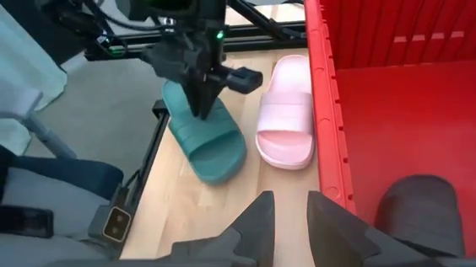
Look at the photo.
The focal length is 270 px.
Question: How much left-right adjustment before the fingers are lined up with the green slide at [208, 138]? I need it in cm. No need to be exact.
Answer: The lateral shift required before the jaws line up with the green slide at [208, 138] is 10 centimetres left.

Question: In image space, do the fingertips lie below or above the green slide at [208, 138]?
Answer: In the frame, the fingertips are below the green slide at [208, 138].

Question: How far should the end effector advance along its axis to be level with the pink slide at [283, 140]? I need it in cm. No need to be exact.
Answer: The along-axis distance from the fingertips to the pink slide at [283, 140] works out to 32 centimetres.

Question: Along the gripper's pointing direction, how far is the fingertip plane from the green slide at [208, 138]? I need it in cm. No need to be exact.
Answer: The axial distance from the jaws to the green slide at [208, 138] is 31 centimetres.

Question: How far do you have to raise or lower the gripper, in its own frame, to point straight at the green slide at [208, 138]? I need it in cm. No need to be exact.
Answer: The up/down move of the end effector in its own frame that lines it up with the green slide at [208, 138] is 7 centimetres down.

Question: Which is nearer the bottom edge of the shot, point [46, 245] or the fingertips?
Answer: Point [46, 245] is nearer the bottom of the shot than the fingertips.

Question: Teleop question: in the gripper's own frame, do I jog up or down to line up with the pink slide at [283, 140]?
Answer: To aim directly at the pink slide at [283, 140], the end effector must shift, in its own frame, down.

